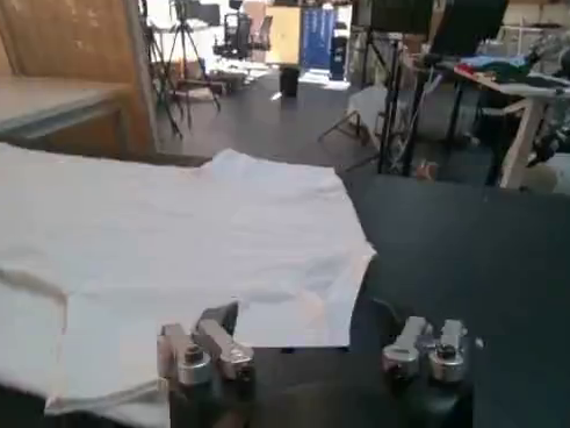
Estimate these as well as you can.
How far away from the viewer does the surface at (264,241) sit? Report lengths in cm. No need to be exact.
40
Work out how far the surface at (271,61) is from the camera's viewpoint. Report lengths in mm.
6371
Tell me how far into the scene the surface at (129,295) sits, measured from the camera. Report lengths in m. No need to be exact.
0.31
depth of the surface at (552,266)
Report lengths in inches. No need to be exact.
14
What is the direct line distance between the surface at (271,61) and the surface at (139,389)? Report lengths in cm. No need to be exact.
669
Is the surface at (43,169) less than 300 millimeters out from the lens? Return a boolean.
False
